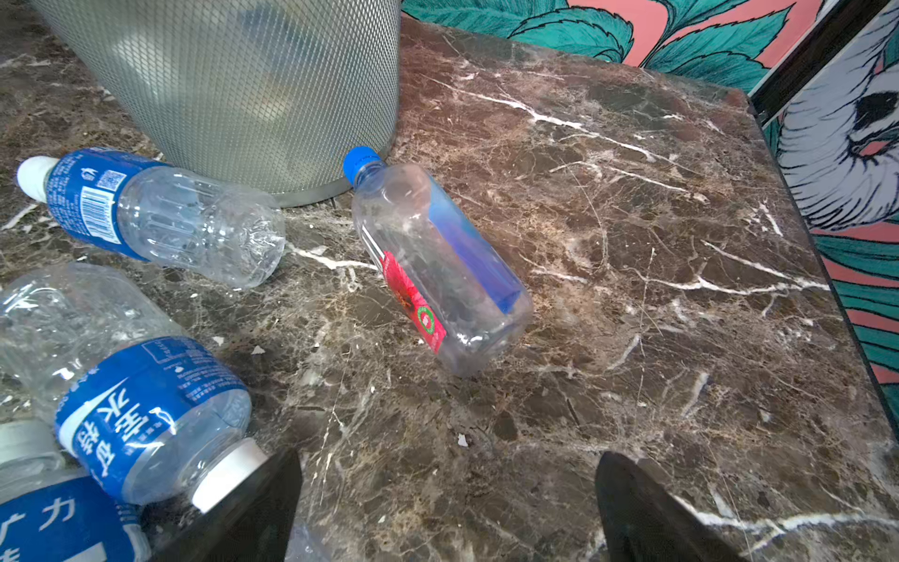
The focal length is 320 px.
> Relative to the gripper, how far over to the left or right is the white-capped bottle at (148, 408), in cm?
left 13.0cm
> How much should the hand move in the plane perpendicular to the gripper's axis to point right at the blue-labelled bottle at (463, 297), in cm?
right 1.2cm, then up 0.3cm
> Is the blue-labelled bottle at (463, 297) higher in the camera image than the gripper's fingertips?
yes
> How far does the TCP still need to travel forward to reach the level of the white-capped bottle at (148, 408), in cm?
about 4.2cm
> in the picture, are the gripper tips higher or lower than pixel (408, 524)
higher
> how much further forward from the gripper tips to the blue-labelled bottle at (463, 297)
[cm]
about 9.6cm
